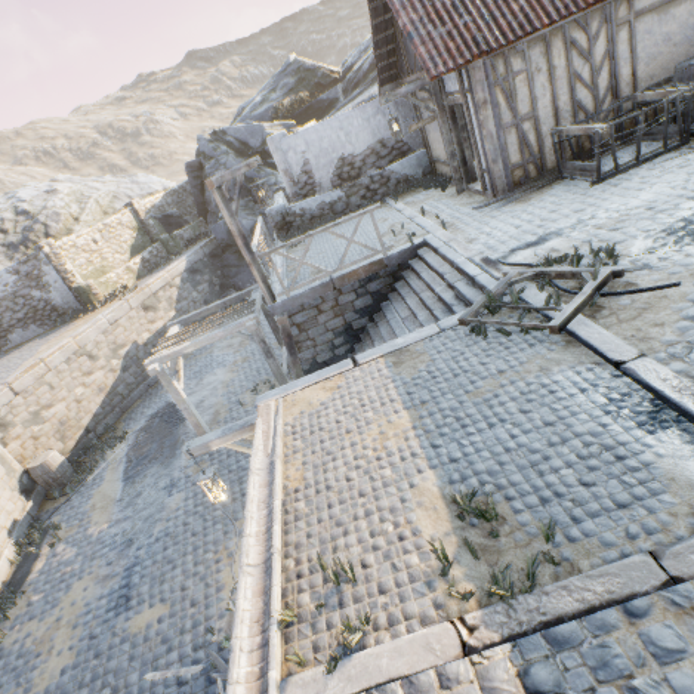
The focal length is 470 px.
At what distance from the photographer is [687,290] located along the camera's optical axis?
18.7 feet

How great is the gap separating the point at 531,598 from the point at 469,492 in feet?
3.92

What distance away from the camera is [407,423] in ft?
18.1

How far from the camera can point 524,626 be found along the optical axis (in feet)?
9.87

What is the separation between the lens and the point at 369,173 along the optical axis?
17.5 m

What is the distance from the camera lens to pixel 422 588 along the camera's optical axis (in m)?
3.58

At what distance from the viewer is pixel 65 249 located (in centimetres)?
2165

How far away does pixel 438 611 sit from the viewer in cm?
336

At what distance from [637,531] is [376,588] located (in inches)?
79.6

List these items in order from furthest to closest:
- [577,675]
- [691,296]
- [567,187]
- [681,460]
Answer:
1. [567,187]
2. [691,296]
3. [681,460]
4. [577,675]

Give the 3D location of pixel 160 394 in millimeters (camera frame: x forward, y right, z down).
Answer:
(18782, -7455, 1972)

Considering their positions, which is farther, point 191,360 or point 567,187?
point 191,360

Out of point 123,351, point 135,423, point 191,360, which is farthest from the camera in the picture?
point 191,360

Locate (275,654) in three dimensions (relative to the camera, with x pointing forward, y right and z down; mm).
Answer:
(3407, -548, 2375)

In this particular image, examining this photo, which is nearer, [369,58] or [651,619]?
[651,619]

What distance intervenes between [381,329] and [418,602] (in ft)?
26.4

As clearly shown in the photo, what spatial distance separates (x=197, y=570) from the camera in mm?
9324

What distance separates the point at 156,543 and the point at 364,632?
8862 millimetres

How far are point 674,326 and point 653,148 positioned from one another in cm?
679

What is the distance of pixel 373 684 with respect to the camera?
3.03 m

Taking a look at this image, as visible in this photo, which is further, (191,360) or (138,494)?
(191,360)

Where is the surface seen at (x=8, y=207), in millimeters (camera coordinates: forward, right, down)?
(30146, -20875, -8376)

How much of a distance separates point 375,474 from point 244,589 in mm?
1724
